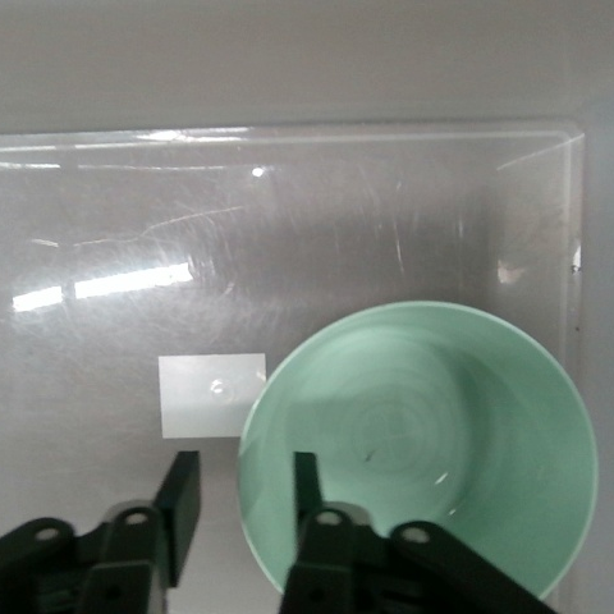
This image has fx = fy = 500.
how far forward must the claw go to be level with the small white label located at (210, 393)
Roughly 4.8 centimeters ahead of the tips.

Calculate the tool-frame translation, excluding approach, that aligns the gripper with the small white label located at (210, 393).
The gripper should go 1.7 centimeters left and 2.4 centimeters up.

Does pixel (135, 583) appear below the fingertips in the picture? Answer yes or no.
Yes.

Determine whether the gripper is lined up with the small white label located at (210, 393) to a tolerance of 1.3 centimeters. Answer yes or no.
no

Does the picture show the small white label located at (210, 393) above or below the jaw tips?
In the picture, the small white label located at (210, 393) is above the jaw tips.

